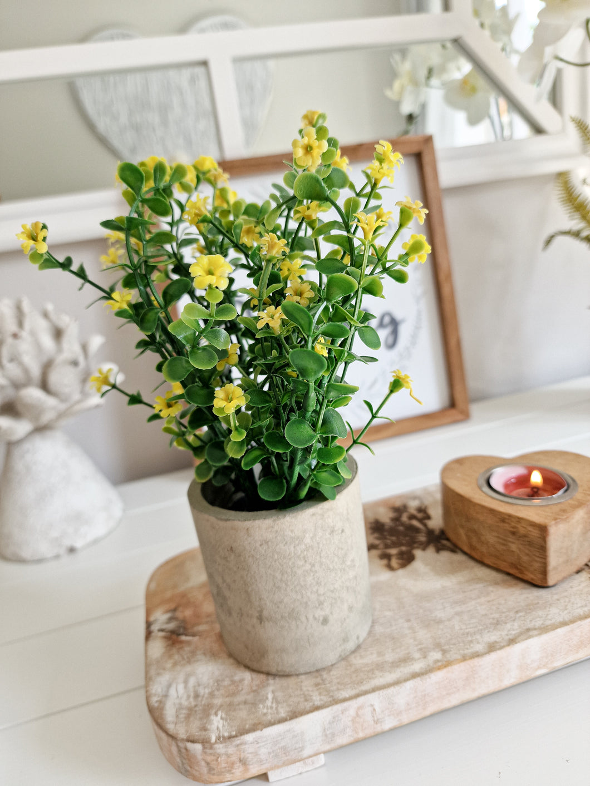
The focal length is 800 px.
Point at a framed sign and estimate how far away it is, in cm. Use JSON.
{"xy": [403, 306], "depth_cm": 59.8}
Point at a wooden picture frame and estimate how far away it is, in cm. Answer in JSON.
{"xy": [433, 263], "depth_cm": 59.8}
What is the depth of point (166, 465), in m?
0.619
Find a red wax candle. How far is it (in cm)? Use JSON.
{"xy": [527, 481], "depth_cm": 42.2}
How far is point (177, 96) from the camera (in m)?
0.542
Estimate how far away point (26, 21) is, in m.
0.517
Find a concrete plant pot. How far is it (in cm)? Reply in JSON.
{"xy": [288, 580], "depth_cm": 34.0}
